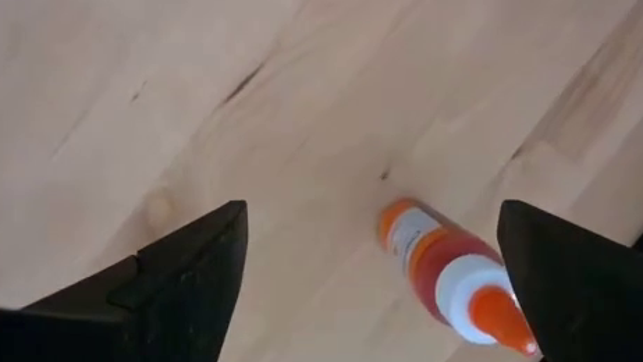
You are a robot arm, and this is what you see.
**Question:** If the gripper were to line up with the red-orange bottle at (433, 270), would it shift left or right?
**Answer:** right

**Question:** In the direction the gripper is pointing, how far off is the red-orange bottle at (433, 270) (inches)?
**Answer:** 2.0

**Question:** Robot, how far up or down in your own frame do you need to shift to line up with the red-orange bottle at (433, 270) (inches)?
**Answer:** down 2.0

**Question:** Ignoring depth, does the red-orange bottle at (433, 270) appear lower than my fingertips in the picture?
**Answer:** yes

